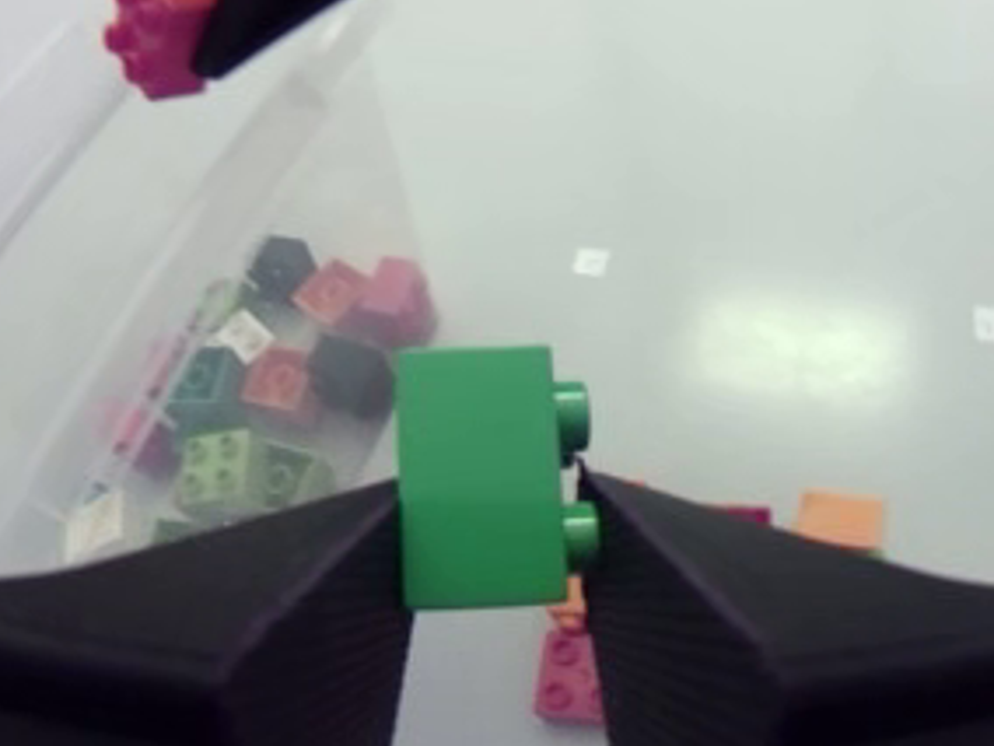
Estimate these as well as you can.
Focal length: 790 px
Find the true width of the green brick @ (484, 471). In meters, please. 0.019m.
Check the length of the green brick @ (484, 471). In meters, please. 0.030m.
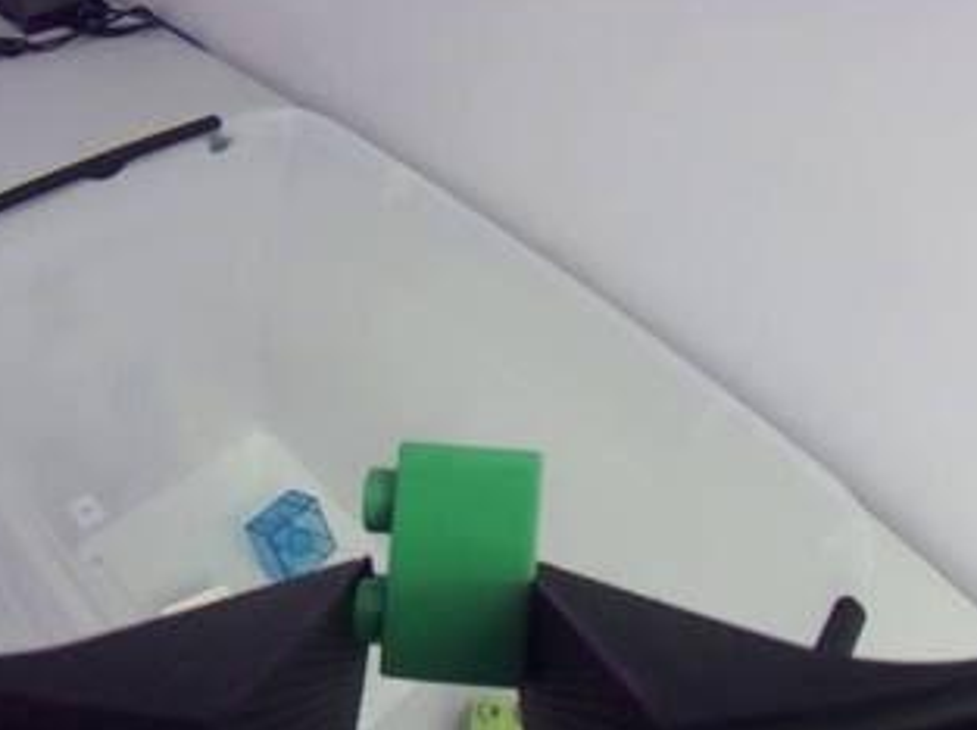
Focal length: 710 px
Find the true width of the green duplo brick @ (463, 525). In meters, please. 0.019m.
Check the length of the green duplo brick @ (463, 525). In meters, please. 0.032m.
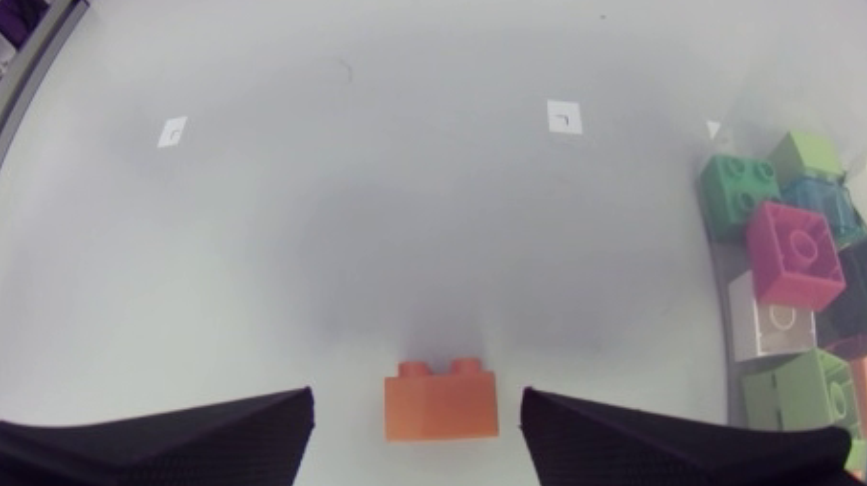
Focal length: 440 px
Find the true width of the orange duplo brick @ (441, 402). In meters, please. 0.019m.
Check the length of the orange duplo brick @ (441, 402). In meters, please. 0.030m.
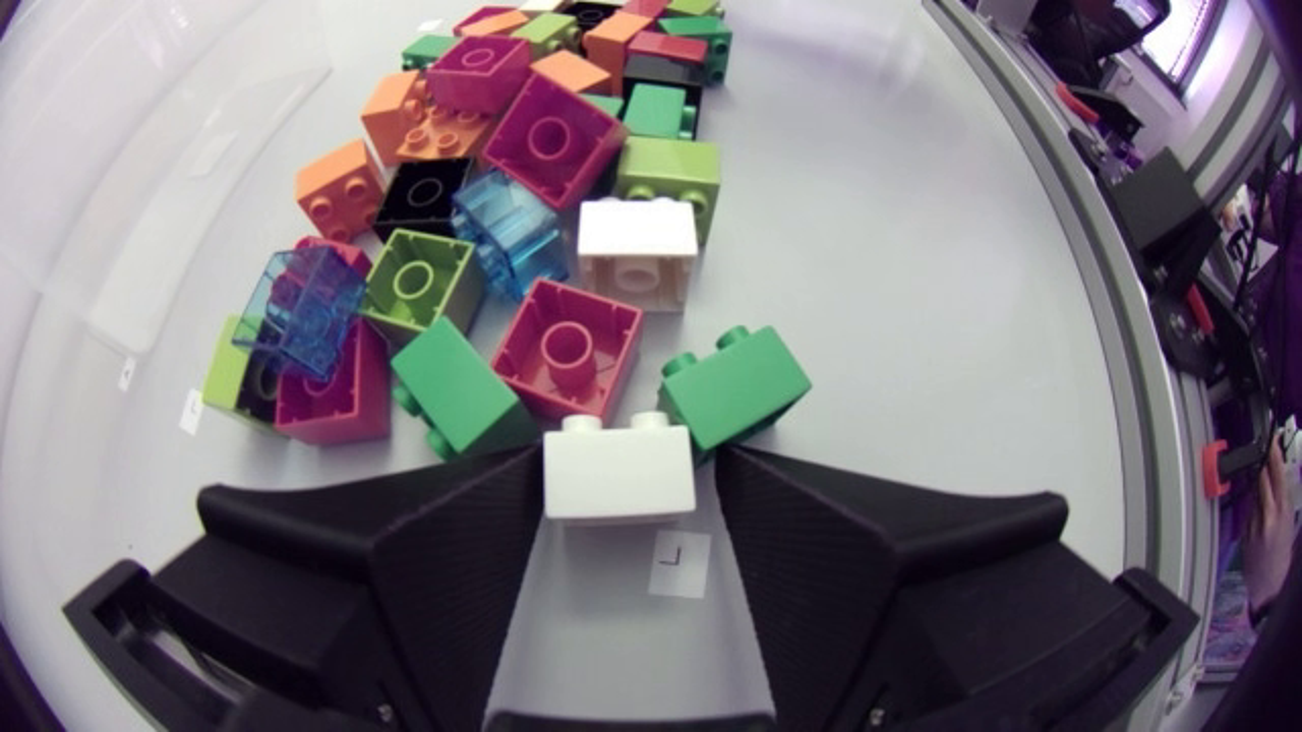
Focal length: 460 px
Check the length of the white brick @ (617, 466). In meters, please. 0.032m.
